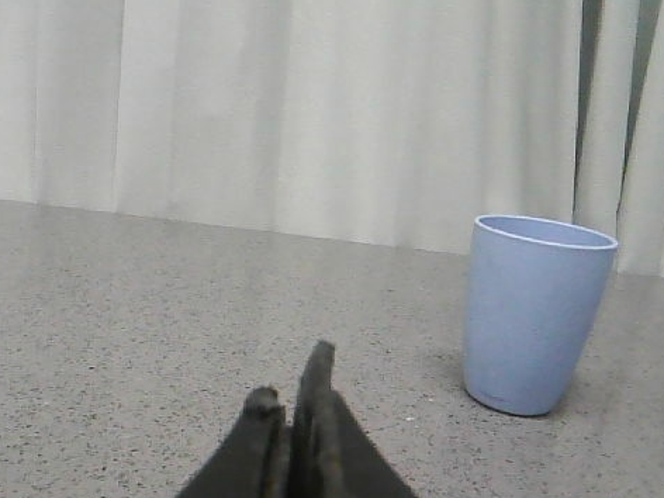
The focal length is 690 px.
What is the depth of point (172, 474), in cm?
30.4
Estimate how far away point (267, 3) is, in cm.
72.6
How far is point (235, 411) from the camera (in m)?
0.368
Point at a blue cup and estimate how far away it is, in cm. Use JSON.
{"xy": [540, 270], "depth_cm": 36.5}
